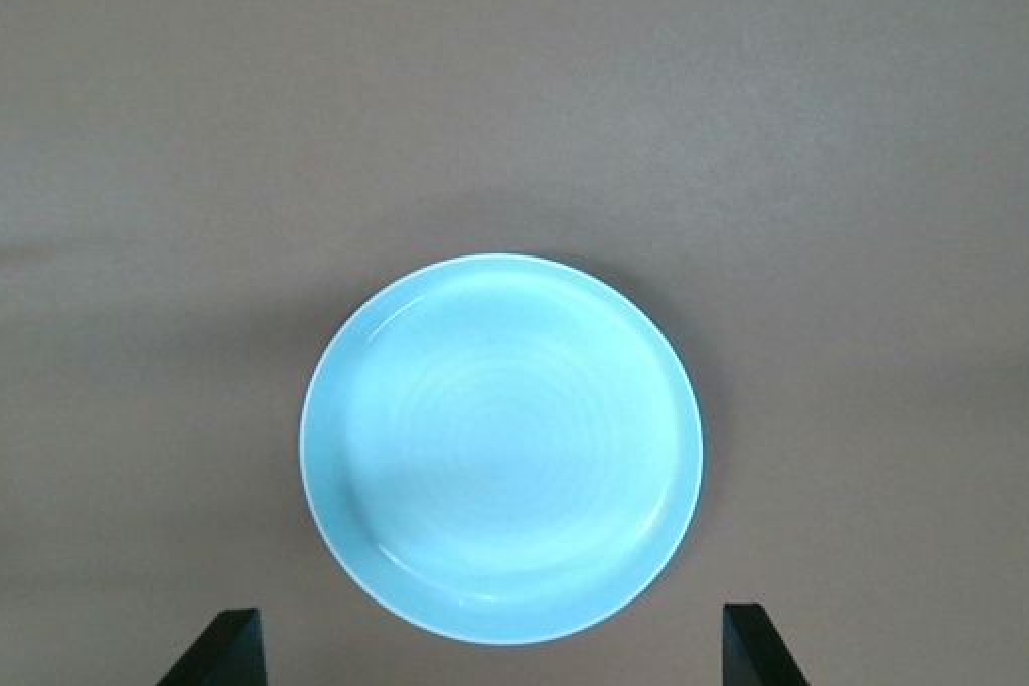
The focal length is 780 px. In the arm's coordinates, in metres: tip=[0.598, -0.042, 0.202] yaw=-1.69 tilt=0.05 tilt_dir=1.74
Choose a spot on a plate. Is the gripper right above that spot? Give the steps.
Plate: at (502, 439)
Spot straight below the gripper: (538, 403)
Error right in the image: about -0.018 m
Error up in the image: about -0.018 m
Image right, in the arm's axes = (cos(yaw), sin(yaw)) = (cos(-1.69), sin(-1.69)) = (-0.119, -0.993)
Image up, in the arm's axes = (-sin(yaw), cos(yaw)) = (0.993, -0.119)
Move = error right * image right + error up * image up = -0.018 * (-0.119, -0.993) + (-0.018) * (0.993, -0.119) = (-0.016, 0.020) m
Target = tip + move = (0.598, -0.042) + (-0.016, 0.020) = (0.582, -0.022) m
Distance to move = sqrt((-0.016)^2 + 0.020^2) = 0.026 m
Lined up (within 0.02 m)? 0.026 >= 0.02, so no
